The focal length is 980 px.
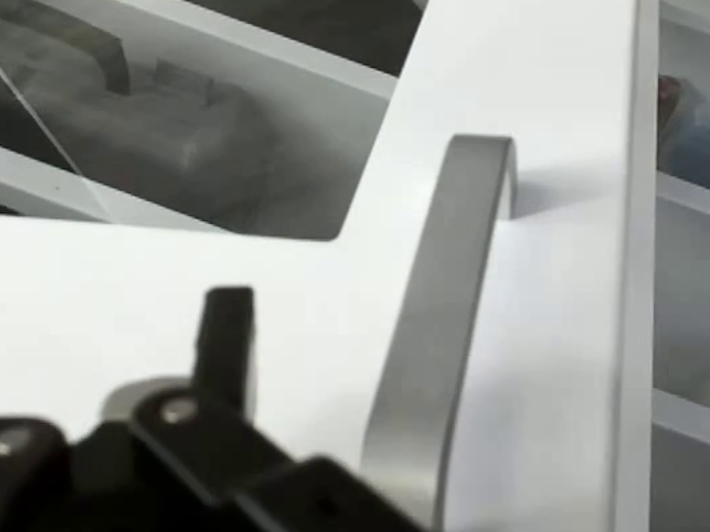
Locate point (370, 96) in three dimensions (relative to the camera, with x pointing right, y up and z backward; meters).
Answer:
(0.010, 0.120, -0.690)

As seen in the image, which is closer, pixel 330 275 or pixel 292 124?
pixel 330 275

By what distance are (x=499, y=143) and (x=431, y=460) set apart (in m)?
0.086

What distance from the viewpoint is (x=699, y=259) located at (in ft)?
2.353

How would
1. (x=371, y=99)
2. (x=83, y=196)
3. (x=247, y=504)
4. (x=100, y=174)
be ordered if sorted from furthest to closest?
(x=371, y=99) > (x=100, y=174) > (x=83, y=196) > (x=247, y=504)

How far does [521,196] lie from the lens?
230 mm

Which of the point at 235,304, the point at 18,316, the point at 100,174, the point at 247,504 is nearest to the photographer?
the point at 247,504

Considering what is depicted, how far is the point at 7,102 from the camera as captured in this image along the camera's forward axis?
644 mm

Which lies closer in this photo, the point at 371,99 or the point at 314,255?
the point at 314,255

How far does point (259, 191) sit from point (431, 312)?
1.664 feet

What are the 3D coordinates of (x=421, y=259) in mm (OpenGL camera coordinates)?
(12, 1, -185)

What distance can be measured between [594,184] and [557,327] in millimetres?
47

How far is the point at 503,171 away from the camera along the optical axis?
208 millimetres

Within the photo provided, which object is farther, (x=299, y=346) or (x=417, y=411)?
(x=299, y=346)

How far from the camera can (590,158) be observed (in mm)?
239

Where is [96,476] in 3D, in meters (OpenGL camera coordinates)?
(-0.030, -0.024, -0.112)

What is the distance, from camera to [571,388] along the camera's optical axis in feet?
0.618

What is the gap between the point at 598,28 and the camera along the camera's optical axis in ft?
0.932

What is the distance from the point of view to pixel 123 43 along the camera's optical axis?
2.182 ft

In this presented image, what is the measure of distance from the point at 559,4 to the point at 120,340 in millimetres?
177

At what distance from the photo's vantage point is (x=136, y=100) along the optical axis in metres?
0.663

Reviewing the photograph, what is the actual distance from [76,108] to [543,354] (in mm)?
525

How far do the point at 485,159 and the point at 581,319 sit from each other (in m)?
0.038
